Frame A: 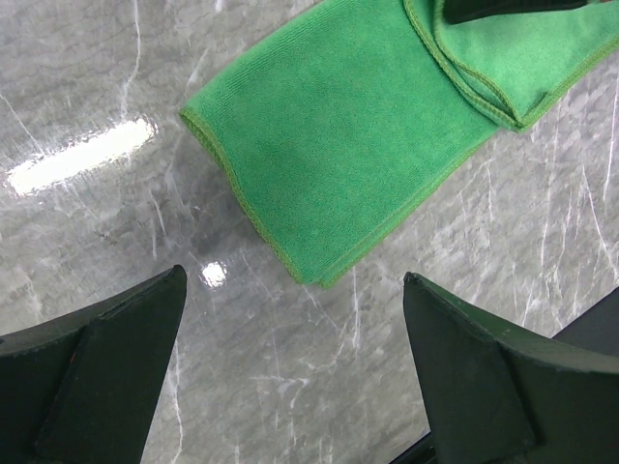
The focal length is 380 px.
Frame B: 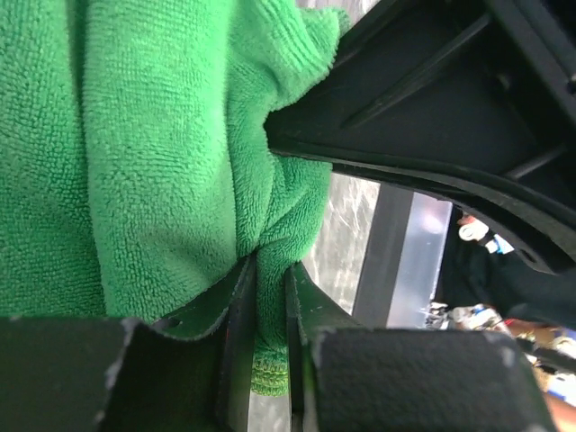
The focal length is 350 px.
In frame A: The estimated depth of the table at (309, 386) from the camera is 28.2 cm.
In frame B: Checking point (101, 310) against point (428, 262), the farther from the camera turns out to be point (428, 262).
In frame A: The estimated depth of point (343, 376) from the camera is 29.1 cm.
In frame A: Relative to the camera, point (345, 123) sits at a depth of 25.0 cm.
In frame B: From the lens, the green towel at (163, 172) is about 9.8 cm away.
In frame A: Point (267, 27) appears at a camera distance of 23.0 cm.
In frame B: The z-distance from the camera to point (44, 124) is 8.4 cm.
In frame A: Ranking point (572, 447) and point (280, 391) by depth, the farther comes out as point (280, 391).
